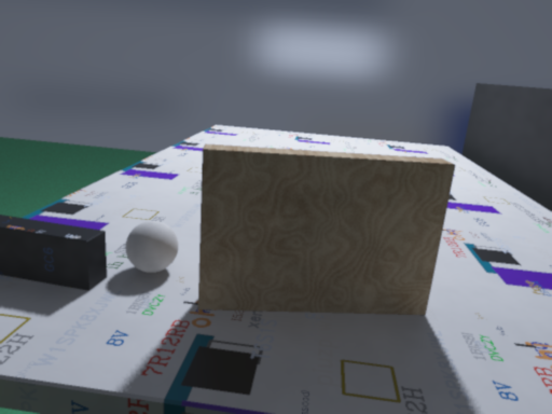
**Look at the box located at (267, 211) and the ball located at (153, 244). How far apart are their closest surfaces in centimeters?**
5

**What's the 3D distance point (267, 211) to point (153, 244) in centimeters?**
14

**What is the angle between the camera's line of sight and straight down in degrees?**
73

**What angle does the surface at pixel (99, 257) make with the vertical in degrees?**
0

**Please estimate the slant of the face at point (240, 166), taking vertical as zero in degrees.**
0

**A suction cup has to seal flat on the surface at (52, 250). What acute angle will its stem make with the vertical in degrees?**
90

